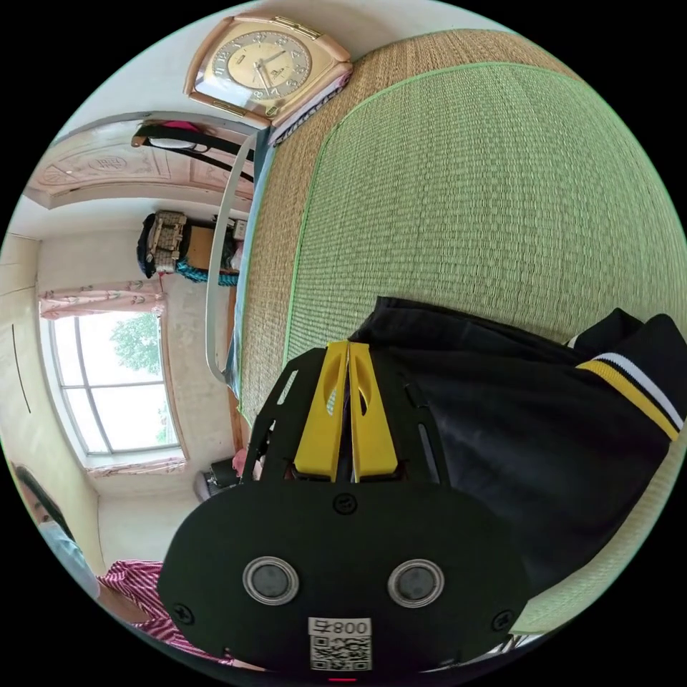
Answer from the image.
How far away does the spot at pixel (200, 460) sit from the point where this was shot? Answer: Close to 93.9 inches.
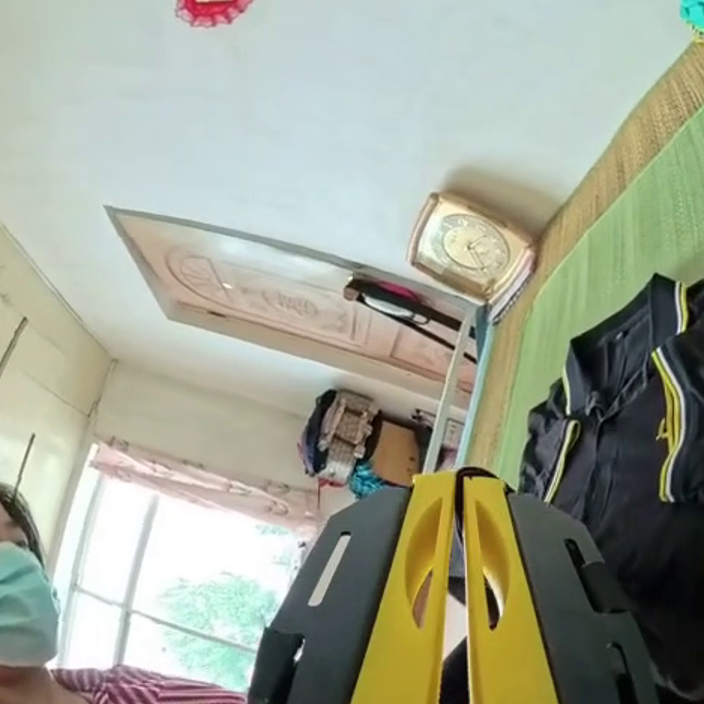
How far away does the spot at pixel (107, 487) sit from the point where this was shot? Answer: Close to 122.9 inches.
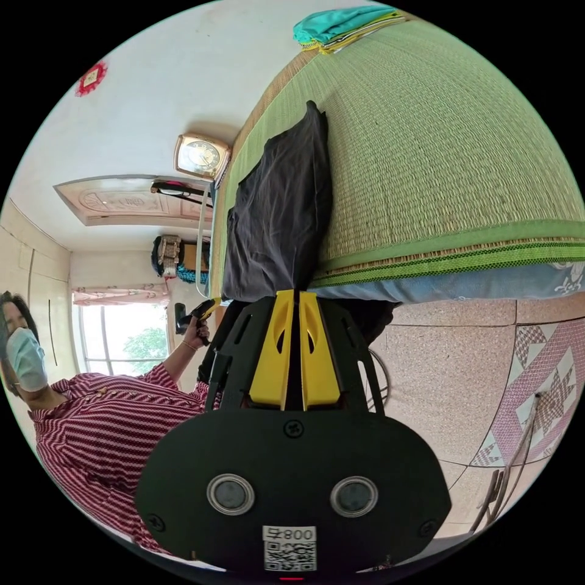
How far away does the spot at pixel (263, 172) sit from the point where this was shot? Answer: Close to 13.0 inches.
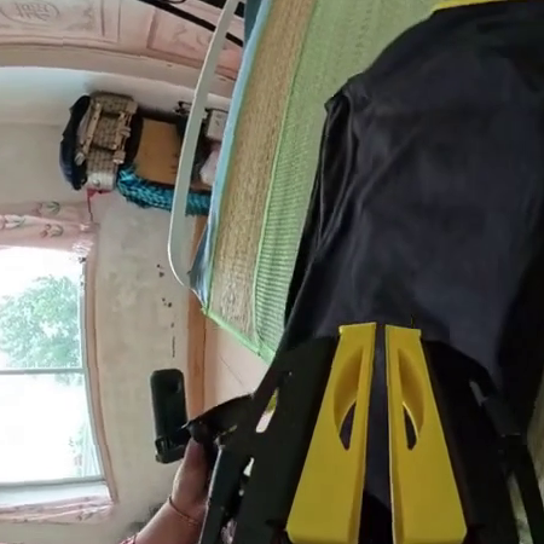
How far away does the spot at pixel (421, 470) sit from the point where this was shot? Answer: Close to 2.3 inches.
